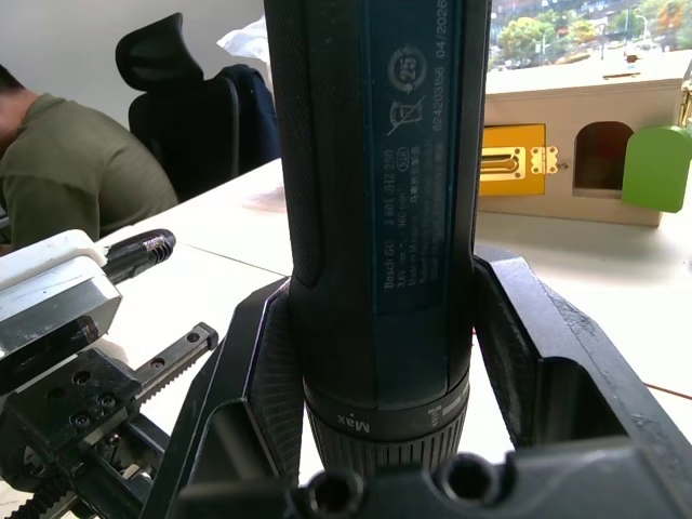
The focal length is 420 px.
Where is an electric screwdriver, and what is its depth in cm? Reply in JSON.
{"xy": [381, 78], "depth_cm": 5.9}
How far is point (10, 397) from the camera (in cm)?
13.1
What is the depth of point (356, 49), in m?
0.058
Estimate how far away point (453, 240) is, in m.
0.070
